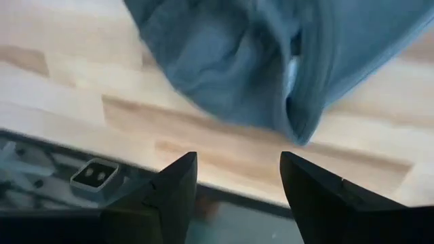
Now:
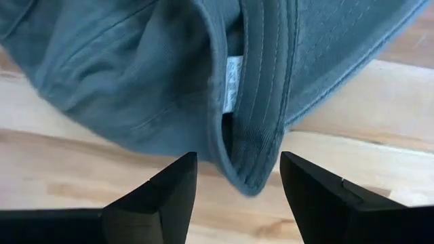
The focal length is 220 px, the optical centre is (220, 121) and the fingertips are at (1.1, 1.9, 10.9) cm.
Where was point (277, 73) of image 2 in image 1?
[322, 69]
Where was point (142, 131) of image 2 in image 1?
[228, 107]
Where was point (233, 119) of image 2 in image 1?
[291, 100]
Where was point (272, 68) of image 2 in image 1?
[319, 65]
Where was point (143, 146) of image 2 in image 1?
[228, 117]
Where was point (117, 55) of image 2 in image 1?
[223, 60]
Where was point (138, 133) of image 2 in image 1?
[226, 109]
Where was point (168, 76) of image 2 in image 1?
[249, 72]
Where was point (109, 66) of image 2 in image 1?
[217, 66]
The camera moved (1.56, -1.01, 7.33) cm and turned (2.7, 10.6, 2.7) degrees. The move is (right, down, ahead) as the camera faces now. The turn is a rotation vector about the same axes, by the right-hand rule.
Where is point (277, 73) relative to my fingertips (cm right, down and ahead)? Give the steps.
Same point in image 1: (322, 69)
Lens distortion: small
Corrected for the turn = (322, 69) rotated by (-2.7, -10.6, -2.7) degrees = (273, 79)
Shift in y = 79 − 73 = 6 px, too small to triangulate
Depth ≈ 11.4 cm
Right of the camera = (x − centre x) × depth ÷ focal length = (277 − 220) × 11.4 ÷ 220 = 3.0 cm
Down from the camera = (y − centre y) × depth ÷ focal length = (73 − 121) × 11.4 ÷ 220 = -2.5 cm
Offset = (right, down, depth) − fingertips = (3.0, -2.5, 11.4) − (1.1, 1.9, 10.9) = (1.9, -4.4, 0.5) cm
If I closed now, would that point be between the fingertips? no
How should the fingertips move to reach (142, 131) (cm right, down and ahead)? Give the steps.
Same point in image 1: (228, 107)
Lens distortion: small
Corrected for the turn = (228, 107) rotated by (-2.7, -10.6, -2.7) degrees = (187, 118)
Shift in x = 187 − 142 = 45 px
Pixels from centre = 187 − 220 = -33 px
Depth = (focal length × move right − pixels from centre × move ahead) ÷ shift = (220 × 1.56 − (-33) × 7.33) ÷ 45 = (343.2 − (-241.89)) ÷ 45 = 585.09 ÷ 45 = 13.0 cm
Right of the camera = (x − centre x) × depth ÷ focal length = (142 − 220) × 13.0 ÷ 220 = -4.6 cm
Down from the camera = (y − centre y) × depth ÷ focal length = (131 − 121) × 13.0 ÷ 220 = 0.6 cm
Offset = (right, down, depth) − fingertips = (-4.6, 0.6, 13.0) − (1.1, 1.9, 10.9) = (-5.7, -1.3, 2.1) cm
If I closed now, would that point be between the fingertips? no
